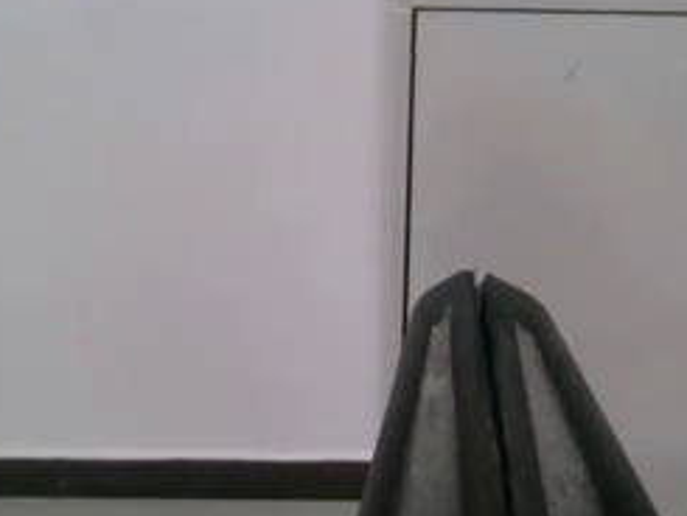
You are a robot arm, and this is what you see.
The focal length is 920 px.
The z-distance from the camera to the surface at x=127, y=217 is 88.6 centimetres.
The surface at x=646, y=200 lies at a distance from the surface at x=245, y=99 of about 39.2 centimetres.
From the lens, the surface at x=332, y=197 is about 86.4 centimetres away.
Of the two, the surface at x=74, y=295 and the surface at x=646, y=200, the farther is the surface at x=74, y=295.
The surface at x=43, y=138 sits 83.6 centimetres from the camera.
